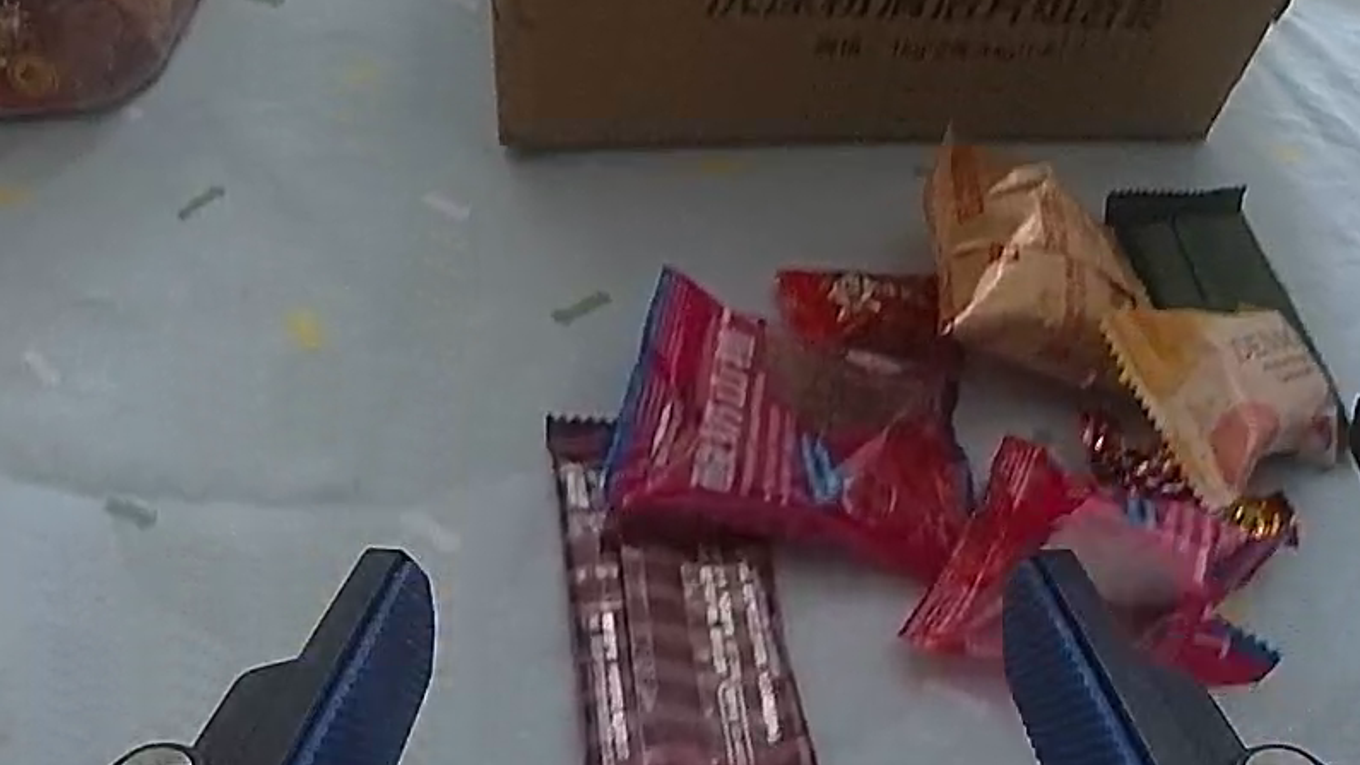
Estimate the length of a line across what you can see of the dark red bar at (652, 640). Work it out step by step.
True span ≈ 4.1 cm
Opposite edges: (571, 647), (783, 631)
Span in pixels = √((783 - 571)² + (647 - 631)²) = 213 px
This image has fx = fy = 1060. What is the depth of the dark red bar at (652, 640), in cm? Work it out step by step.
Depth = focal length · true span / span in pixels = 1060 · 4.1 / 213 = 20.4 cm
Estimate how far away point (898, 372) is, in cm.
23.4
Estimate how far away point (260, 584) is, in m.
0.197
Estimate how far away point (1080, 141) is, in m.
0.318
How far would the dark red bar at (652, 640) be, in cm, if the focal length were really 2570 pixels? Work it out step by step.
Depth = focal length · true span / span in pixels = 2570 · 4.1 / 213 = 49.5 cm
